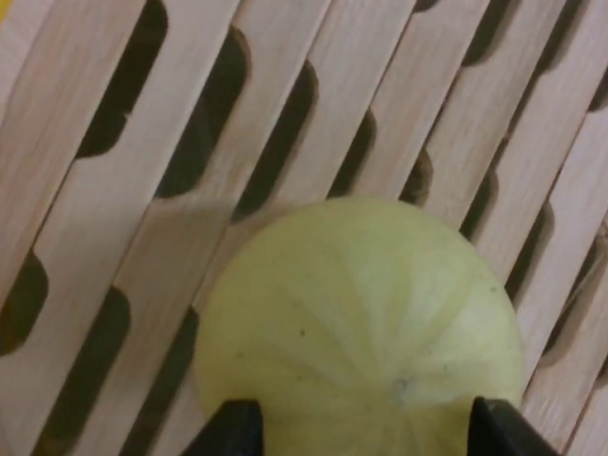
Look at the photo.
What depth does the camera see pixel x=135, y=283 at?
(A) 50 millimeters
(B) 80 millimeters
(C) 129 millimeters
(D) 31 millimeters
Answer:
C
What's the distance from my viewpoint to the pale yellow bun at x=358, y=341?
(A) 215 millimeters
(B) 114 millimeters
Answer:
B
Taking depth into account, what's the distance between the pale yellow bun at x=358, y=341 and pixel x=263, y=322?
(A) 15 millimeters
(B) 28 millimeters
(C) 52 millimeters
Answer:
A
